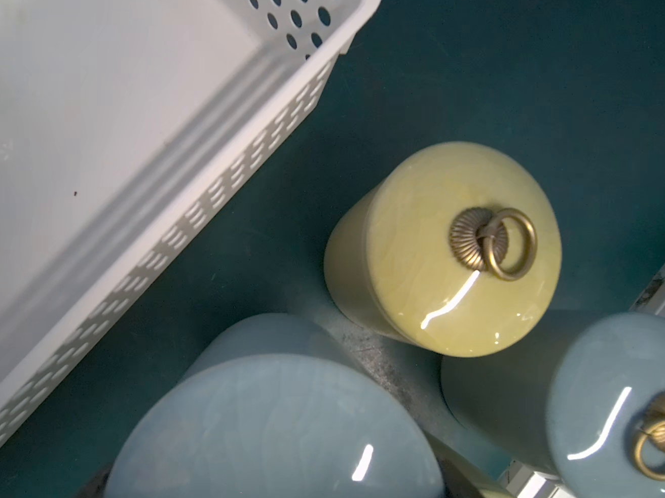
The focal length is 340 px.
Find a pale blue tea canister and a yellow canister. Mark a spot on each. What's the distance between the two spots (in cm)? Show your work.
Pale blue tea canister: pixel (600, 400), depth: about 13.2 cm
Yellow canister: pixel (445, 248), depth: about 12.4 cm
Offset across the image: about 8.5 cm
Depth offset = 13.2 - 12.4 = 0.8 cm
Distance = sqrt(offset across the image^2 + depth offset^2) = sqrt(8.5^2 + 0.8^2) = 8.5 cm
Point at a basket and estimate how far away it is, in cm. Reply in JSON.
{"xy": [144, 63], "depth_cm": 20.2}
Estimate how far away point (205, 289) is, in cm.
20.4
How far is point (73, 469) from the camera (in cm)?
19.3
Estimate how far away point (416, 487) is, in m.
0.074
